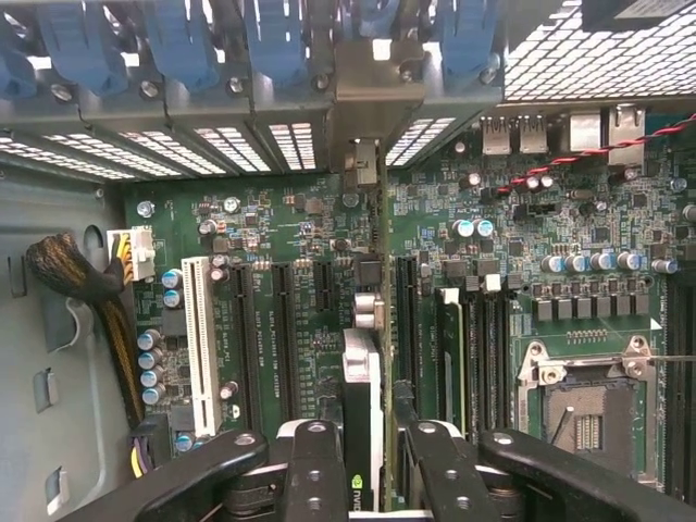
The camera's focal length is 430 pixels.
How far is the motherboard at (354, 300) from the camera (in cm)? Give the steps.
Actual size ≈ 27.6 cm
Endpoints: (135, 292), (666, 312)
Size in the image = √((666 - 135)² + (312 - 292)²) = 531 px
Depth = focal length × actual size / size in the image = 430 × 27.6 / 531 = 22.4 cm
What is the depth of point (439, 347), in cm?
21.9
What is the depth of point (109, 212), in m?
0.205
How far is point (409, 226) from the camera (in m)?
0.216
